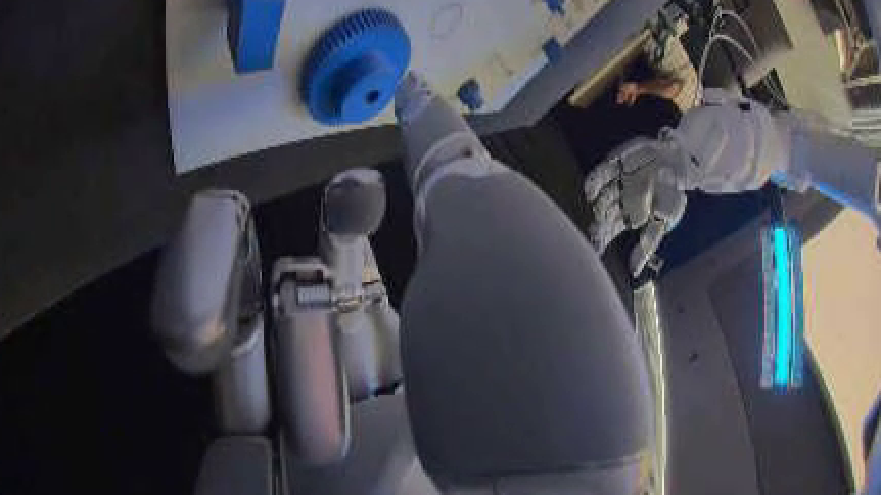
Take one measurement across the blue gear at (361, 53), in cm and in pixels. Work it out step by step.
Actual size ≈ 5.4 cm
Opposite edges: (327, 123), (383, 11)
Size in the image = √((383 − 327)² + (123 − 11)²) = 125 px
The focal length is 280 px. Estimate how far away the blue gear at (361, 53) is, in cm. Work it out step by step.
Distance = focal length × actual size / size in the image = 280 × 5.4 / 125 = 12.1 cm
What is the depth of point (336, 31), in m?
0.11
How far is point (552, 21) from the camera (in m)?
0.23
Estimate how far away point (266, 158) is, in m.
0.17
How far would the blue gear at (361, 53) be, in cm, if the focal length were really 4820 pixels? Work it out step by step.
Distance = focal length × actual size / size in the image = 4820 × 5.4 / 125 = 208.2 cm
